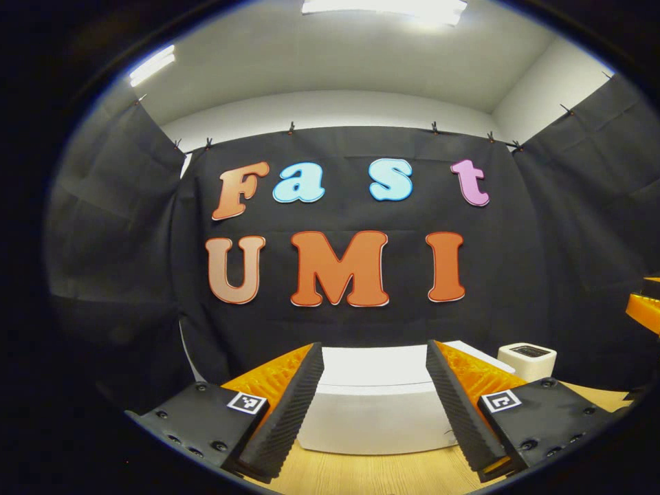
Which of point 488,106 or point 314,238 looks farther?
point 488,106

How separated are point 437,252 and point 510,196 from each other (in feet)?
1.79

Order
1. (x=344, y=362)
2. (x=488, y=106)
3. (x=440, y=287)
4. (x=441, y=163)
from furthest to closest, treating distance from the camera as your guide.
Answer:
1. (x=488, y=106)
2. (x=441, y=163)
3. (x=440, y=287)
4. (x=344, y=362)

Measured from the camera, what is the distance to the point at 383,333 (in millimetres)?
745

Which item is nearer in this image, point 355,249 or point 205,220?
point 355,249

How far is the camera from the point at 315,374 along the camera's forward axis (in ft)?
0.42

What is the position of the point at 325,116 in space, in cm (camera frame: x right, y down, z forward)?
(-10.9, -145.5, 181.7)

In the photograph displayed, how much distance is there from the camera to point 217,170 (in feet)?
3.40

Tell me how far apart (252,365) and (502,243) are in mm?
1277

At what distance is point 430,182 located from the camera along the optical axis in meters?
0.85

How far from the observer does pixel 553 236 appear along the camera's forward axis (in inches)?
24.45

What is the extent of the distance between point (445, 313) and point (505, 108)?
8.205 feet

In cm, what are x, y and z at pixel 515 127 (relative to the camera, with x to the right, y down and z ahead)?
(176.5, -142.4, 128.6)

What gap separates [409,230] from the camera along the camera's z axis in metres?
0.81

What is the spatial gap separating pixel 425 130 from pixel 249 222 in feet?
3.56

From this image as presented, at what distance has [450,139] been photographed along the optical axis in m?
0.94

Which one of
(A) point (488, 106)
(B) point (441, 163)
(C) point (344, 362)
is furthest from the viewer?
(A) point (488, 106)

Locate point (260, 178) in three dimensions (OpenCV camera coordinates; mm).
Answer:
(-342, -370, 975)

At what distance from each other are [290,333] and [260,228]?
1.617 ft

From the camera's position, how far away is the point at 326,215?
872mm

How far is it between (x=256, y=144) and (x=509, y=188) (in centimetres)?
138.7

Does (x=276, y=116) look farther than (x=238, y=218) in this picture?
Yes

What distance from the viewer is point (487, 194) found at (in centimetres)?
80.0
